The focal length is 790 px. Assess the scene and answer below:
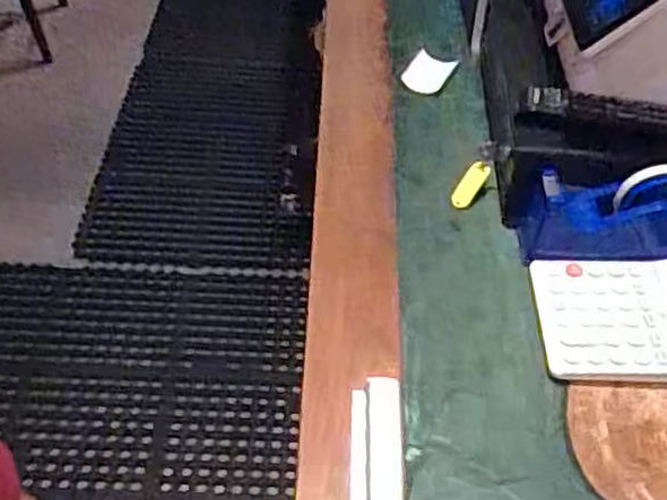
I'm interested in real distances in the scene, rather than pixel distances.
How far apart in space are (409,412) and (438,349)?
0.089 m

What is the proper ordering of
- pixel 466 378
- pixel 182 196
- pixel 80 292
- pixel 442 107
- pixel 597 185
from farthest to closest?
pixel 182 196
pixel 80 292
pixel 442 107
pixel 597 185
pixel 466 378

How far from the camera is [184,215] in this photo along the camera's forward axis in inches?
84.37

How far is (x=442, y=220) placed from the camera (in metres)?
0.829

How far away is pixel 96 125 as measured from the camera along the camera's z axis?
2.334 meters

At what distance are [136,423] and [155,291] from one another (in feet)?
1.155

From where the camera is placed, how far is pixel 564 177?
75.7 centimetres

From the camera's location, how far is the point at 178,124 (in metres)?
2.354

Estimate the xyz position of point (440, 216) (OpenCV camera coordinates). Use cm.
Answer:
(11.2, -3.5, 83.1)

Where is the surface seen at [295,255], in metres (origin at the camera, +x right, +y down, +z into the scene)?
(-0.091, 0.015, 1.935)

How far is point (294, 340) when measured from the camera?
181.0cm

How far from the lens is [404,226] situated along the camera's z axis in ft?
2.722

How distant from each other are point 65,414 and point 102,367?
0.431 feet

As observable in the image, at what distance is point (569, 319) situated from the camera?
700 mm

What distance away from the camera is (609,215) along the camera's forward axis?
2.413 feet

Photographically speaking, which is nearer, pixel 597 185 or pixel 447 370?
pixel 447 370

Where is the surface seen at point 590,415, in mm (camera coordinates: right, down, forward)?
(213, 138, 644)

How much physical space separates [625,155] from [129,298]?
1.367m

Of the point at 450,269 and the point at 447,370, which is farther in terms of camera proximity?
the point at 450,269

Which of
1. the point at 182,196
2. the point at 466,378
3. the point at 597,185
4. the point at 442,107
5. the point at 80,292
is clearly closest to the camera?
the point at 466,378

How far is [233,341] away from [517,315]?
3.882 feet

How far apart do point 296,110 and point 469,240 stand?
57.68 inches
